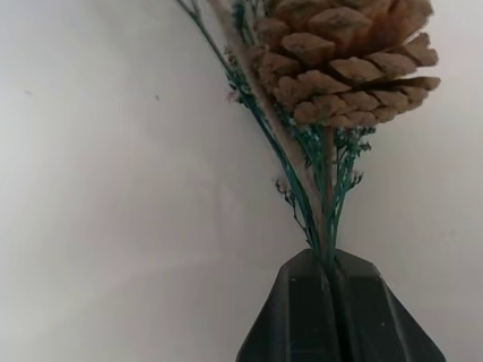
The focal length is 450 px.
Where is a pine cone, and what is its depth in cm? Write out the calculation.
Location: (334, 57)
Edge pixels: (260, 41), (428, 41)
Size in the image = 428 - 260 = 168 px
True size ≈ 3.3 cm
Distance = focal length · true size / size in the image = 450 · 3.3 / 168 = 8.8 cm
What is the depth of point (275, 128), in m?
0.10
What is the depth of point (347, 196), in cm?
10.8
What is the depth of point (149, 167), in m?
0.11
